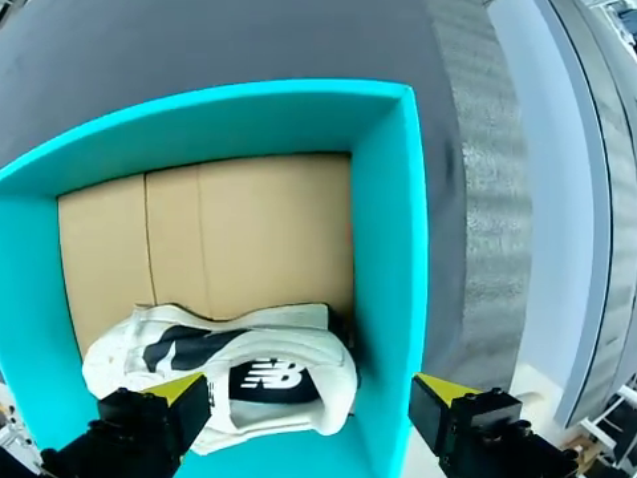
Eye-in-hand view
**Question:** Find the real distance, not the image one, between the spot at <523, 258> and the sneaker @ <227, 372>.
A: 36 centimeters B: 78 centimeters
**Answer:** A: 36 centimeters

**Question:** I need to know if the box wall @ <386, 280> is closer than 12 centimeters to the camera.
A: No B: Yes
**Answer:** A: No

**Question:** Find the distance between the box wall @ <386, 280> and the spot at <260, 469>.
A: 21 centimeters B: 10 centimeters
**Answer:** A: 21 centimeters

